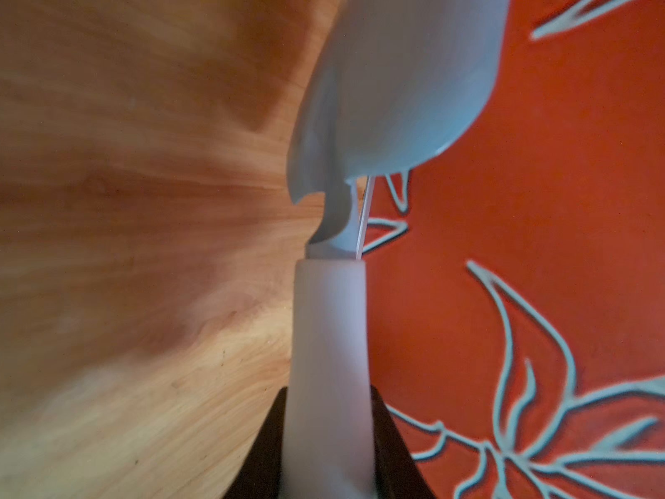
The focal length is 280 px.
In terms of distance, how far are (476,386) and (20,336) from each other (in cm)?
28.2

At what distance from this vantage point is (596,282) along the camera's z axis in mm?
191

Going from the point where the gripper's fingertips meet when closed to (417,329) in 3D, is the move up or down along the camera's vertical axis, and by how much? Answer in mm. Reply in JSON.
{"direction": "down", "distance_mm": 22}

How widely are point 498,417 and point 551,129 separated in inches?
8.37

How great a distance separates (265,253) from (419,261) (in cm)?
17.2

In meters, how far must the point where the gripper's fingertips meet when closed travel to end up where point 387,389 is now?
0.220

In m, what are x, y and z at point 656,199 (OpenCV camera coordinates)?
(0.193, -0.028, 0.170)

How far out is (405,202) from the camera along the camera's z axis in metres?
0.261

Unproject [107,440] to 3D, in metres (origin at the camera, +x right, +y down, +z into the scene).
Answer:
(-0.076, 0.060, 0.094)

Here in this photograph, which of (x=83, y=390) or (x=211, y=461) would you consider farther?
(x=211, y=461)

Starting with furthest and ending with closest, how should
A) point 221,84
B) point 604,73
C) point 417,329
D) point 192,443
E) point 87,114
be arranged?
point 417,329 → point 604,73 → point 192,443 → point 221,84 → point 87,114

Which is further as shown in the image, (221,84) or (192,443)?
(192,443)

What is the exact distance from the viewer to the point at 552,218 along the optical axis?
0.201 m

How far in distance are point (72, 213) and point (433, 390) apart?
0.285 metres

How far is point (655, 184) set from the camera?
169 millimetres

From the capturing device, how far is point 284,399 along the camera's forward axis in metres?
0.086

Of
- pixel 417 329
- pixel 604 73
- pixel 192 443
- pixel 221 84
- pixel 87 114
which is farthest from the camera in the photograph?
pixel 417 329

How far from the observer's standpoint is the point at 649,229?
0.173 meters

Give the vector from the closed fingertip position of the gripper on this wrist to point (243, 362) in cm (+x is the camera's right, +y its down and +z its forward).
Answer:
(-4.3, 0.3, 4.1)

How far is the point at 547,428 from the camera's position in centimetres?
22.0

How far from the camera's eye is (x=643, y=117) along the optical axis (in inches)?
6.63

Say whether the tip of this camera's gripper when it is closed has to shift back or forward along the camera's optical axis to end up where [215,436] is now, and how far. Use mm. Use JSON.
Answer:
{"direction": "forward", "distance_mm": 39}

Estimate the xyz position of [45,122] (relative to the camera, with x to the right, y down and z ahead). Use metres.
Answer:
(-0.067, -0.028, 0.063)

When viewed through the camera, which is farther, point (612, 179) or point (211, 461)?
point (612, 179)

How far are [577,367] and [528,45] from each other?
0.215m

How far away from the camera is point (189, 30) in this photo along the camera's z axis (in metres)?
0.080

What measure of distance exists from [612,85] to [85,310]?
0.935 ft
